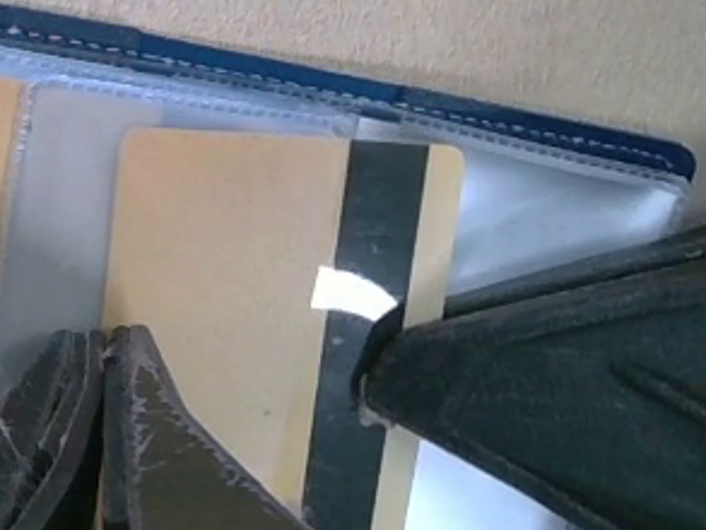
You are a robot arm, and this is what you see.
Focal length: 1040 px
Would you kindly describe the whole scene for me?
A tan card with a dark stripe lies over the clear pockets of an open holder with a stitched blue edge. Dark, worn gripper fingers reach in from the lower left and the right, with the right one touching the card's striped side. The holder rests on a pale, textured surface.
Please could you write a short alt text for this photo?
Dark gripper fingers at a tan card with a black stripe, over a clear-pocketed holder with blue trim.
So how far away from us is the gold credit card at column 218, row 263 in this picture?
Somewhere near 0.159 m.
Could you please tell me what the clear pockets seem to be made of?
Transparent, flexible plastic.
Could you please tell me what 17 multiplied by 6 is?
17 multiplied by 6 is 102.
